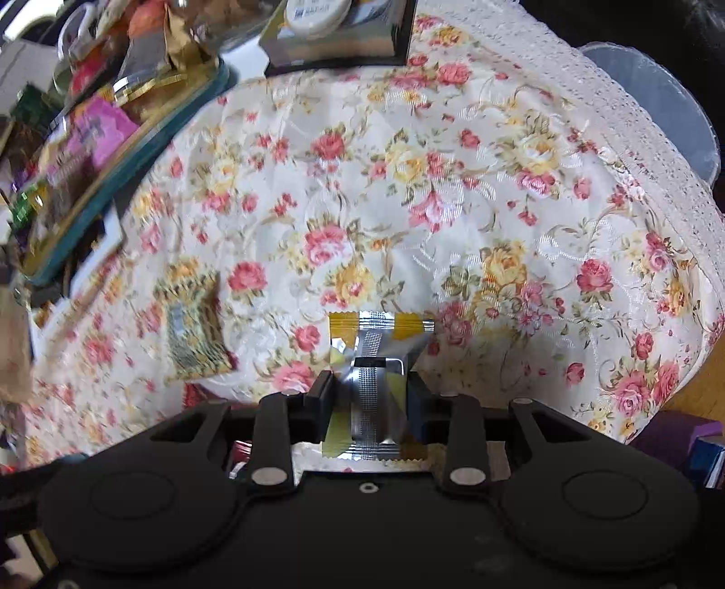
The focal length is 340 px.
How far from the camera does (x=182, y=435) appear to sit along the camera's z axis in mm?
68

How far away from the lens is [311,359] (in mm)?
195

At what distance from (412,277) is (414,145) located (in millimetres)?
88

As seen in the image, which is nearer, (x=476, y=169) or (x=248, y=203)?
(x=476, y=169)

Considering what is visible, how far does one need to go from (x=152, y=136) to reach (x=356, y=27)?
18.8 cm

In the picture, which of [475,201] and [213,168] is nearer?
[475,201]

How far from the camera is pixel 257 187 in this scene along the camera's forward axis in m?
0.218

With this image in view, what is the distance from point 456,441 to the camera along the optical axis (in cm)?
6.9

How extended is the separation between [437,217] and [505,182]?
1.95 inches

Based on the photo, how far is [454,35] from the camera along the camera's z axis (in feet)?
0.691

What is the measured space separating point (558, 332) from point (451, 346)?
0.063 meters

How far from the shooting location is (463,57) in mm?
201

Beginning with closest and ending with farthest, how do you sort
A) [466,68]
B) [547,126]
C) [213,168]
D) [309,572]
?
[309,572]
[547,126]
[466,68]
[213,168]

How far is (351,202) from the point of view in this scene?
0.205 meters

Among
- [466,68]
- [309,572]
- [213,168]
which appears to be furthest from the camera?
[213,168]

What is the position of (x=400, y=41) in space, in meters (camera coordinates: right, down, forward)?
(0.024, -0.210, 0.217)

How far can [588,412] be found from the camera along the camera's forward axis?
0.519ft

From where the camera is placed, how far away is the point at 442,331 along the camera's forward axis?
7.04 inches

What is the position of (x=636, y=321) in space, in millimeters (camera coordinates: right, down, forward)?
(161, 14, 159)

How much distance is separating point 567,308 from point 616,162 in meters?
0.115

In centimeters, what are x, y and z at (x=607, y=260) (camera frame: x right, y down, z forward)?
(14.3, -2.3, 16.7)

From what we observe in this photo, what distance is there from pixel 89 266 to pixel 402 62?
0.327 metres

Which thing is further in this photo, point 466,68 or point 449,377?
point 466,68
